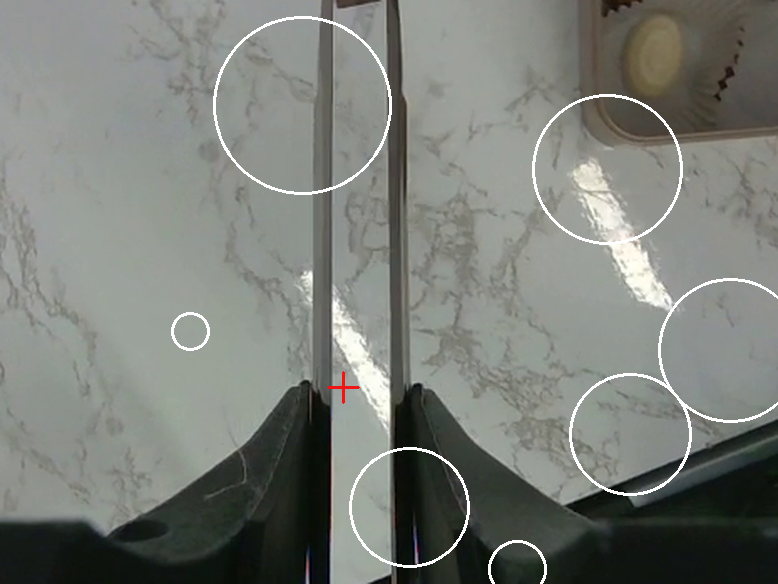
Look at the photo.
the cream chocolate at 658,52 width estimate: 27 mm
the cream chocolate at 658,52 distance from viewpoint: 305 mm
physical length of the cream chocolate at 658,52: 38 mm
